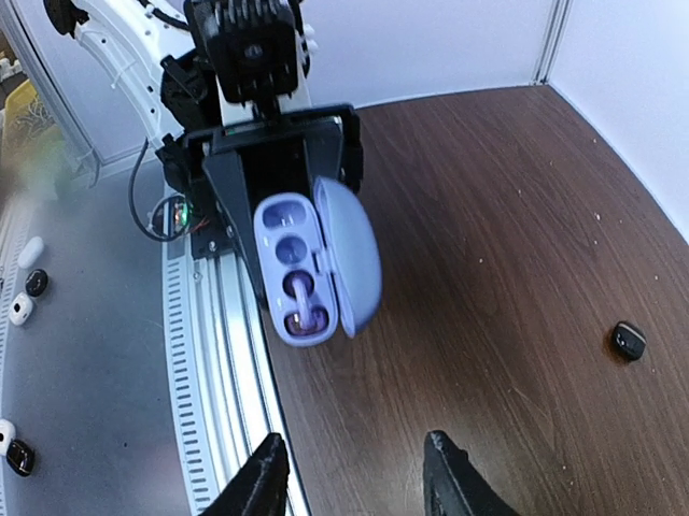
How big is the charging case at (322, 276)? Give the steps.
Actual span ≈ 5.7 cm
Opposite edges: (306, 198), (334, 332)
Span in pixels = sqrt((334 - 306)^2 + (332 - 198)^2) = 137 px
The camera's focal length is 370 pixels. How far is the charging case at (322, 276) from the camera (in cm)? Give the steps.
Distance from the camera = focal length * actual span / span in pixels = 370 * 5.7 / 137 = 15.4 cm
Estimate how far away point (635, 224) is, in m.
0.481
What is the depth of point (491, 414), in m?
0.354
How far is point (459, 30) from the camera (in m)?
0.612
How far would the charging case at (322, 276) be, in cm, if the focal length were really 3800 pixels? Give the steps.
Distance from the camera = focal length * actual span / span in pixels = 3800 * 5.7 / 137 = 158.1 cm
